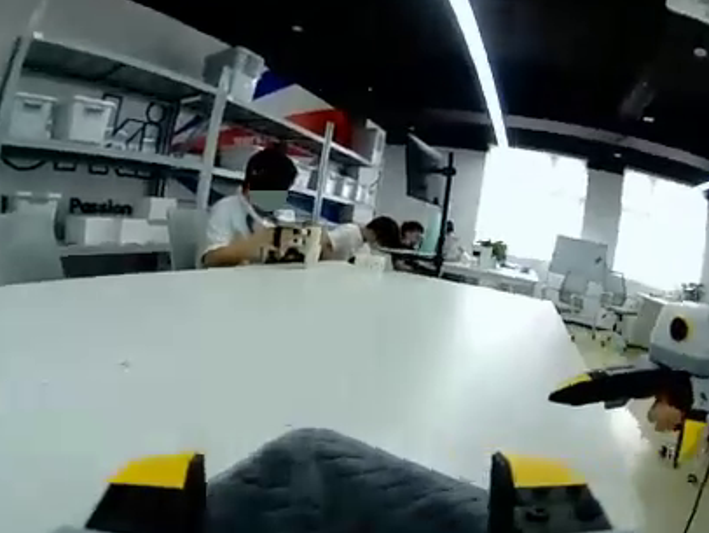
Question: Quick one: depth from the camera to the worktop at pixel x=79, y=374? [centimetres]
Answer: That's 36.2cm.

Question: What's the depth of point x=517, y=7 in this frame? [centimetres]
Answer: Its depth is about 227.0cm.

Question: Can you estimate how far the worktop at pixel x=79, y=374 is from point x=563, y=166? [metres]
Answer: Straight line: 6.063m.

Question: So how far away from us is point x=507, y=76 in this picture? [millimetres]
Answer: 3477mm, roughly.

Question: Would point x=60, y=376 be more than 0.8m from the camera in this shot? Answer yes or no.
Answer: No

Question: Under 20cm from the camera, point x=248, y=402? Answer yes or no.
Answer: No

